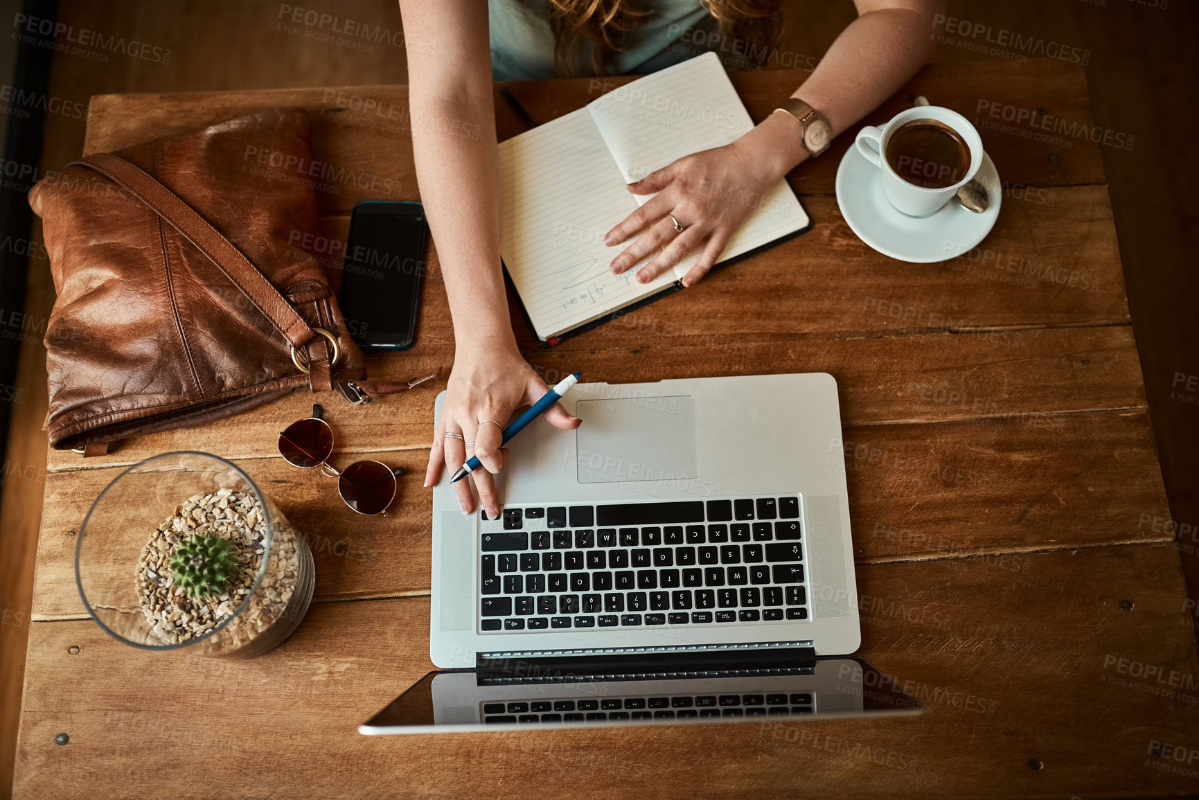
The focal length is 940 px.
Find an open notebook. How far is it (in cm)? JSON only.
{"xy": [598, 197], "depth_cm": 87.5}
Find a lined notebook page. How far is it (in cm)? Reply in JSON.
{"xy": [565, 224], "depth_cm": 86.5}
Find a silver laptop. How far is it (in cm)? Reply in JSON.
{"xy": [657, 531], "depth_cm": 78.7}
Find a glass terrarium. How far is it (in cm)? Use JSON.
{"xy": [193, 559], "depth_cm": 71.8}
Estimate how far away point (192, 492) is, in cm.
76.1
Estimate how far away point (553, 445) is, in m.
0.809
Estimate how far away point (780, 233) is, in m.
0.867
